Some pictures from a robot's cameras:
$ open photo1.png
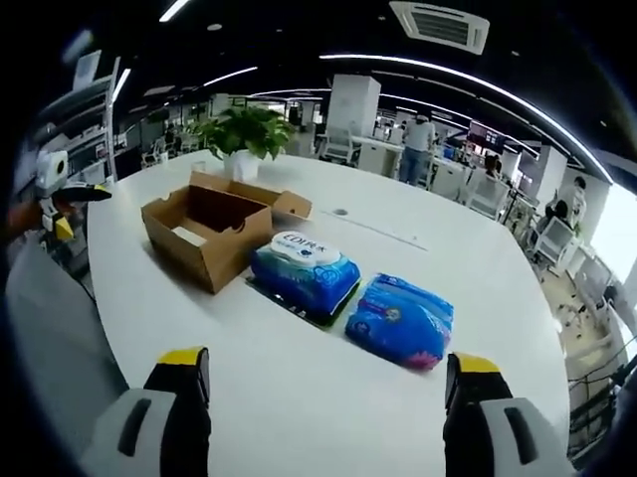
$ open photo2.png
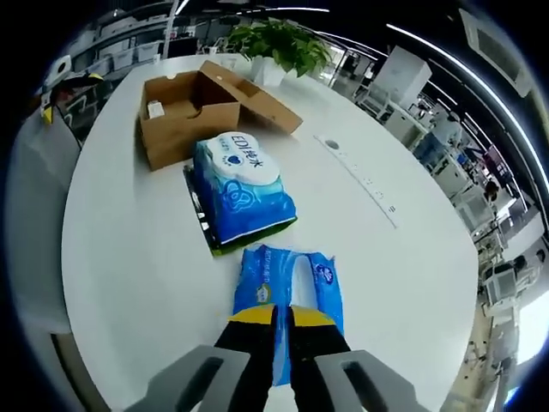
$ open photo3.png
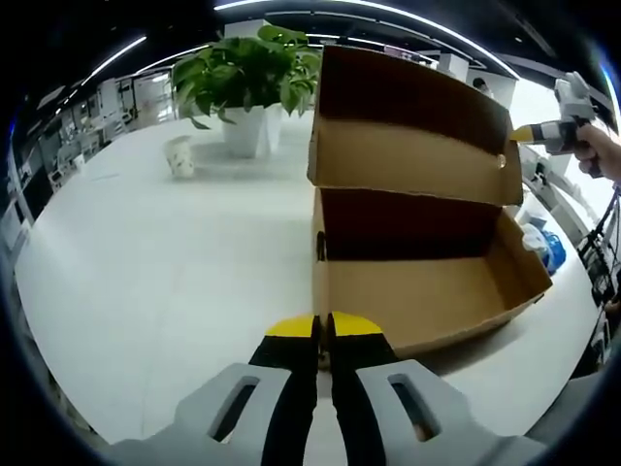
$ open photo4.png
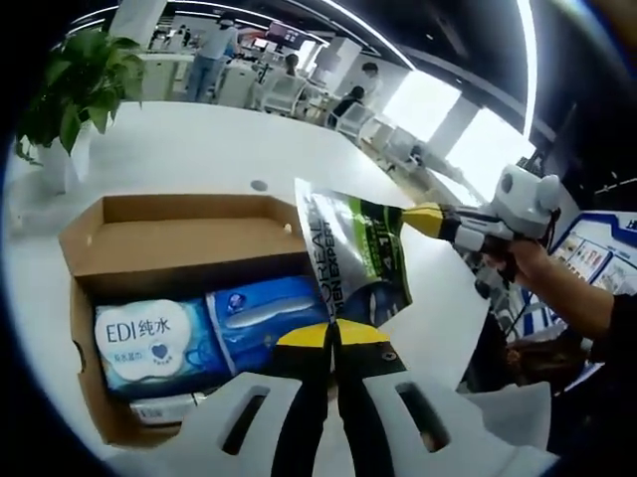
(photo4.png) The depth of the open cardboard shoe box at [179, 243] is 21 cm.
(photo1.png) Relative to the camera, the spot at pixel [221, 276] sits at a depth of 29 cm.
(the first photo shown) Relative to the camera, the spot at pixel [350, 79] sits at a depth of 419 cm.
